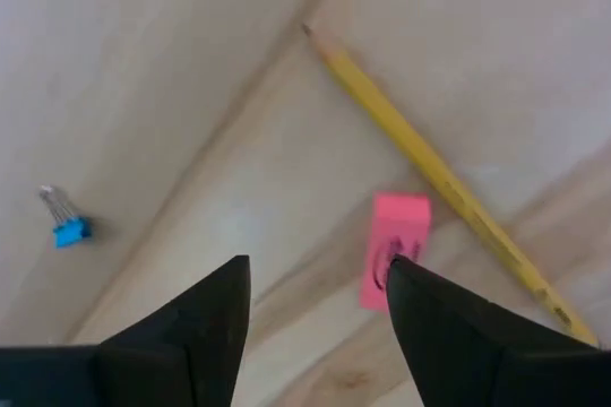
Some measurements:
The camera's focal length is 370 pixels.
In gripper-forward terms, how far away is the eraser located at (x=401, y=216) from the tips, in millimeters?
33 mm
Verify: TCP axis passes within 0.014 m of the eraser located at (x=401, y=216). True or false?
false
